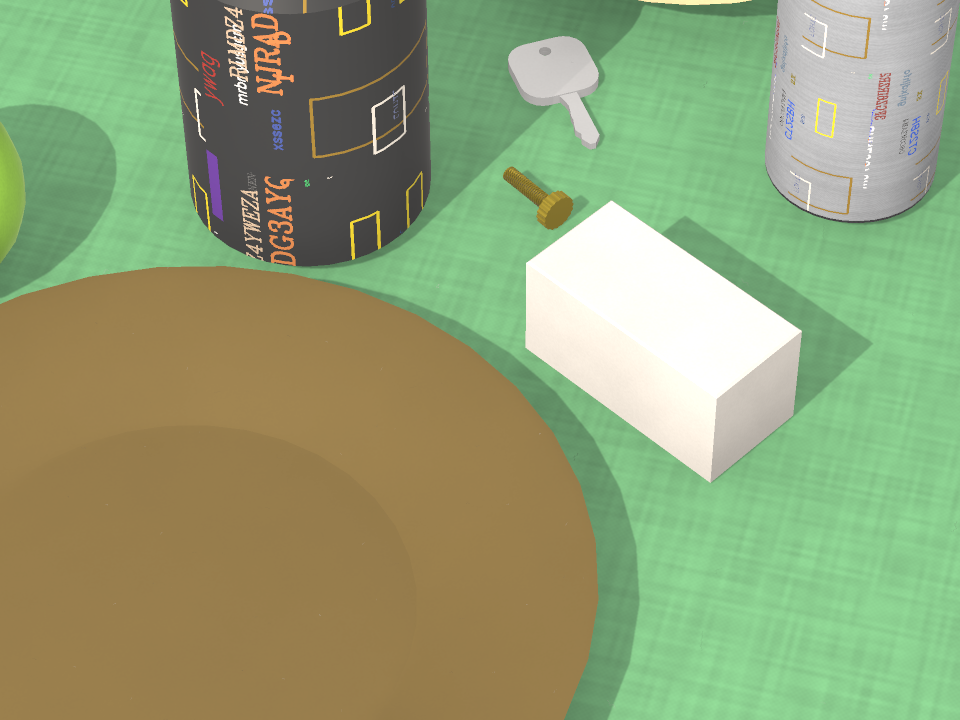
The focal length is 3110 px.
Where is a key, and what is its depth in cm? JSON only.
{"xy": [558, 79], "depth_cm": 99.7}
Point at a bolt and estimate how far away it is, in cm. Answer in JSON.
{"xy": [547, 204], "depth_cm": 94.9}
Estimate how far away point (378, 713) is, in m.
0.831
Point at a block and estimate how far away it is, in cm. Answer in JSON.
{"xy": [661, 340], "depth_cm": 87.5}
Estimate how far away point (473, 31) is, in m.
1.017
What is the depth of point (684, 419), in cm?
88.0
